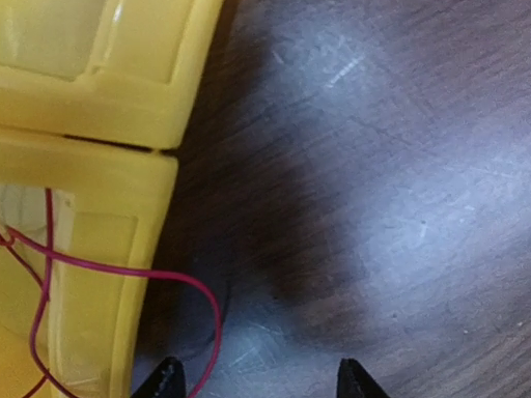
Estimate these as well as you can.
Query: how far forward must the claw go to be level with the yellow bin at 55,39
I need it in m. Number only.
Result: 0.060
Query: For alignment with the yellow bin at 55,39, how much vertical motion in the tool frame does the gripper need (m)?
Result: up 0.096
Query: What's the horizontal offset of the yellow bin at 55,39 from the tool tip in this view (m)?
Result: left 0.079
